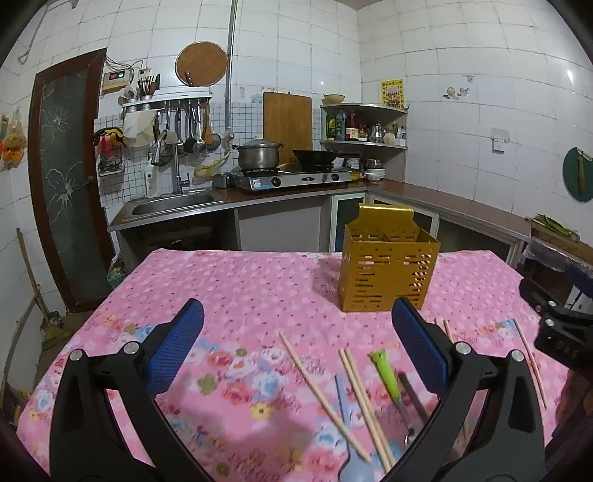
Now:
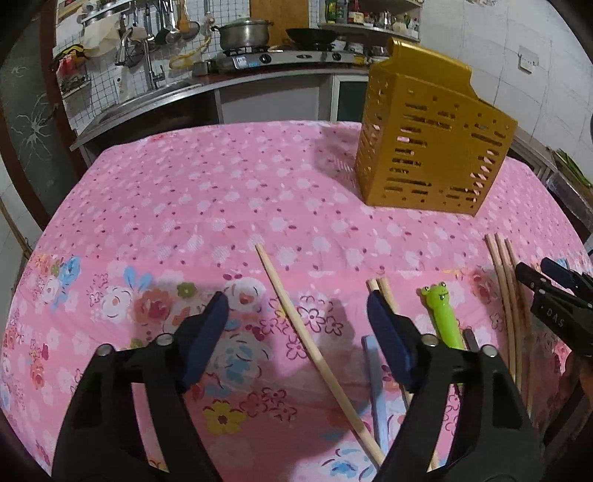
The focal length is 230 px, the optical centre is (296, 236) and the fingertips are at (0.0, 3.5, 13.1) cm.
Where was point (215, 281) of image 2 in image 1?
[257, 348]
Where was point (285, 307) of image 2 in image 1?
[295, 361]
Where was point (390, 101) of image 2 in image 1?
[351, 254]
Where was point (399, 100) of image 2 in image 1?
[355, 253]
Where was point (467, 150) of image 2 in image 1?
[403, 272]
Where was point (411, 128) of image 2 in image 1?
[364, 267]
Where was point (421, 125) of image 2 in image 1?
[370, 265]
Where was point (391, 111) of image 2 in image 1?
[351, 260]
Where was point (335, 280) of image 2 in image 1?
[321, 350]
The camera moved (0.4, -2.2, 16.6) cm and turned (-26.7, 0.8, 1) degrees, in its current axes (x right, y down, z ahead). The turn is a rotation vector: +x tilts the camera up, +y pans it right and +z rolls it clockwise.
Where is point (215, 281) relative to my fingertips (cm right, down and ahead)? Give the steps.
In image 1: (257, 348)
Lens distortion: too large to triangulate
Depth: about 15.8 cm
Right of the camera: about -5.9 cm
Down from the camera: about 3.3 cm
Offset = (right, down, depth) - fingertips = (-5.9, 3.3, 15.8) - (0.0, 3.5, 13.1) = (-5.9, -0.2, 2.7) cm
Is that point where the fingertips would close? no
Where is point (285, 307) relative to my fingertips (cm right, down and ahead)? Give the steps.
In image 1: (295, 361)
Lens distortion: too large to triangulate
Depth: about 14.6 cm
Right of the camera = (x - centre x) * depth / focal length = (285 - 296) * 14.6 / 230 = -0.7 cm
Down from the camera = (y - centre y) * depth / focal length = (307 - 236) * 14.6 / 230 = 4.5 cm
Offset = (right, down, depth) - fingertips = (-0.7, 4.5, 14.6) - (0.0, 3.5, 13.1) = (-0.7, 1.0, 1.5) cm
Is that point where the fingertips would close? maybe
